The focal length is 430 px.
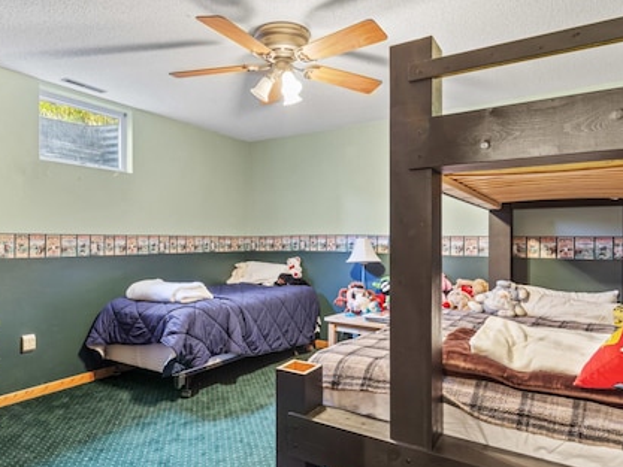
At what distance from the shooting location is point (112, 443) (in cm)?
235

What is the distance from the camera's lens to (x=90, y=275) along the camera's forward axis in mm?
3440

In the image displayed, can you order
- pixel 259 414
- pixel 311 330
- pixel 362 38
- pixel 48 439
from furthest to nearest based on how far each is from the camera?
pixel 311 330
pixel 259 414
pixel 48 439
pixel 362 38

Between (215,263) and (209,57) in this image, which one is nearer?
(209,57)

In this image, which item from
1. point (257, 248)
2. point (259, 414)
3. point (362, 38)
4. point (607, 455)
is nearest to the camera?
point (607, 455)

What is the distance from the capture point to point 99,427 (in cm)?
256

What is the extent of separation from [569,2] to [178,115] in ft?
10.2

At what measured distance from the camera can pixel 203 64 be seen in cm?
285

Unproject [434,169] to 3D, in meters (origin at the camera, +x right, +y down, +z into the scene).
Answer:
(0.41, -0.21, 1.47)

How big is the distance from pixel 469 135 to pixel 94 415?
9.17 feet

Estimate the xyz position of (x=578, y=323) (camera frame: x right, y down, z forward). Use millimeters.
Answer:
(1678, 570, 2804)

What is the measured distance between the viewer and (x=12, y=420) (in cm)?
262

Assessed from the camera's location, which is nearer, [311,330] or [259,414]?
[259,414]

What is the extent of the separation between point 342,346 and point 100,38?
221 cm

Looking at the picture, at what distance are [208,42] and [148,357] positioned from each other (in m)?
2.23

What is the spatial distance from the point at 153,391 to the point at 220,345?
2.10ft

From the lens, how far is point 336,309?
4.52 metres

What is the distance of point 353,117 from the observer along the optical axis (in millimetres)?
4177

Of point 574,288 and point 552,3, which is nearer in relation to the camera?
point 552,3

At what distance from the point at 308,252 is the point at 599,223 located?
2.62 meters

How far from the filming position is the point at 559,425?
1.44 m

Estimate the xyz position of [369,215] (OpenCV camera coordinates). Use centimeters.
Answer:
(58, -17, 441)

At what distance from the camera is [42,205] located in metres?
3.16
